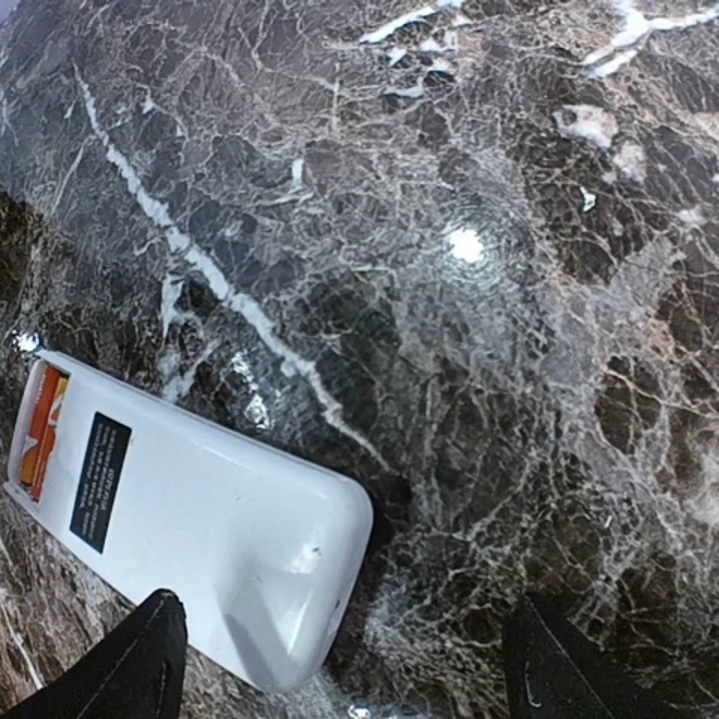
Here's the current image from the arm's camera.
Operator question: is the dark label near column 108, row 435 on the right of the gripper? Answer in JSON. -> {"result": false}
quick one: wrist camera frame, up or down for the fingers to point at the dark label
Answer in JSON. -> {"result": "up"}
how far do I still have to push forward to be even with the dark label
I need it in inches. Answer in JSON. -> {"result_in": 1.8}
